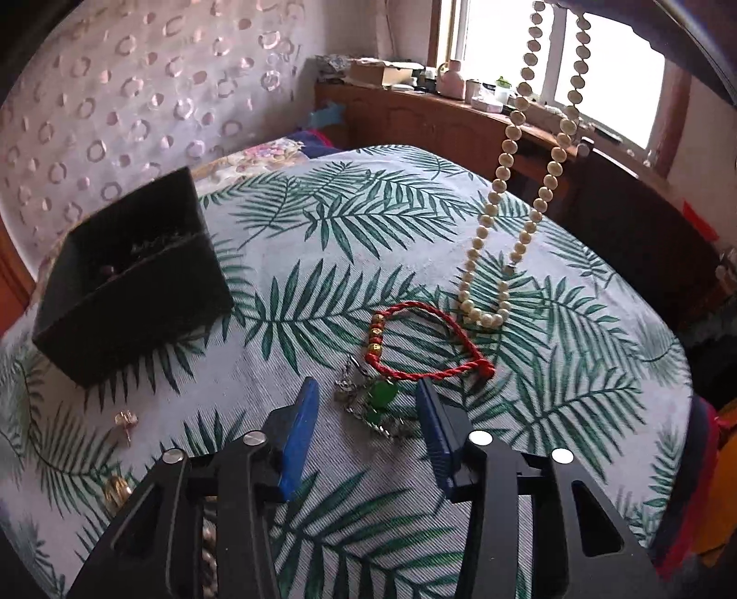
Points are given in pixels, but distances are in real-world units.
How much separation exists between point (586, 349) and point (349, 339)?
159mm

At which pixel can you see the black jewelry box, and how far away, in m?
(133, 281), 0.101 m

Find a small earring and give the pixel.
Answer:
(125, 421)

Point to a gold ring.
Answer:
(116, 490)

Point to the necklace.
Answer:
[499, 184]

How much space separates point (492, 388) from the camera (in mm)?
134

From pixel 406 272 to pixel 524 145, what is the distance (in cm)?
114.6

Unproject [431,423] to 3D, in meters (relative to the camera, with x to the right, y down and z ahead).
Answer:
(0.021, 0.036, 0.088)

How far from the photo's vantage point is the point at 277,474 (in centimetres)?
6.5

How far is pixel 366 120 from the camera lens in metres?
1.435

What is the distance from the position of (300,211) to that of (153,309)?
0.147m

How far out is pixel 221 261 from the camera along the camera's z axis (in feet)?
0.601

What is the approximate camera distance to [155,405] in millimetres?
114

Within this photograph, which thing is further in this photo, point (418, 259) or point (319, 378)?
point (418, 259)

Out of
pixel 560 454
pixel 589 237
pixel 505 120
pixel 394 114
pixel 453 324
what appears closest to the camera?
pixel 560 454

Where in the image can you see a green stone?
[379, 398]

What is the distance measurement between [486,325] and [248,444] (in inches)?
5.45

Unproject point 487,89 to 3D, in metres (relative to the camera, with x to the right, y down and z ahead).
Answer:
(0.641, -1.202, 1.057)

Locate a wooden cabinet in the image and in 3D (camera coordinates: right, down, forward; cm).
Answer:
[437, 120], at (33.6, -93.3, 110.7)

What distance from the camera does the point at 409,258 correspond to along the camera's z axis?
19.1cm

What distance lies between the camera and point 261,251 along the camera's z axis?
0.190 meters

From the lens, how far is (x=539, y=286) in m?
0.183

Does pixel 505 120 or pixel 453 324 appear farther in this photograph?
pixel 505 120
